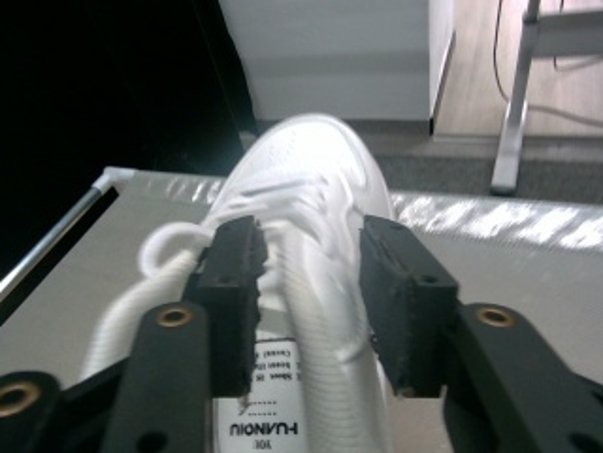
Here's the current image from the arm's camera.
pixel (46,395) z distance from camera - 51 mm
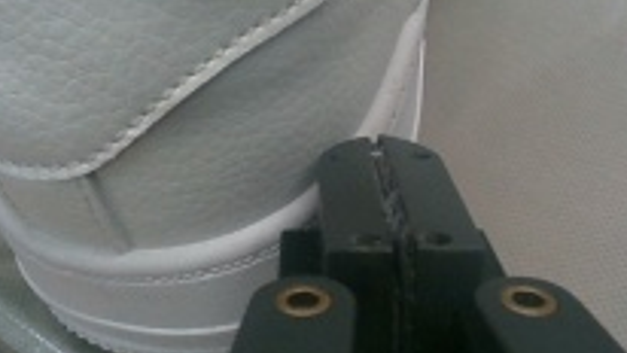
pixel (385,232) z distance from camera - 83 mm
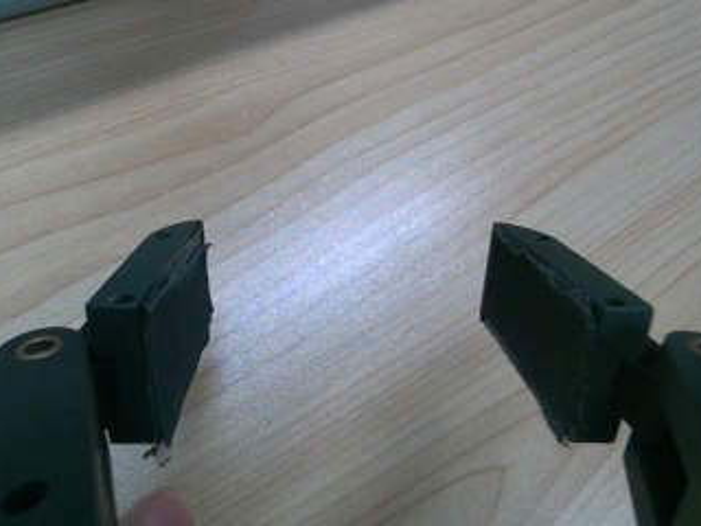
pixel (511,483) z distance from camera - 124 mm
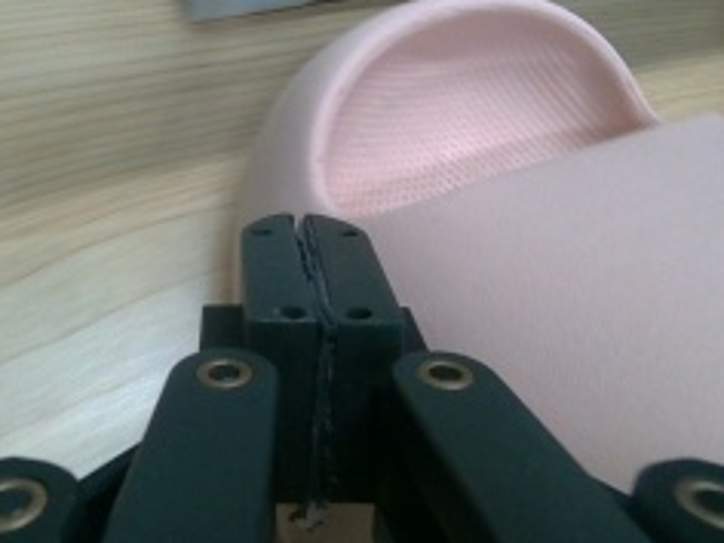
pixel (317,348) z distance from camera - 83 mm
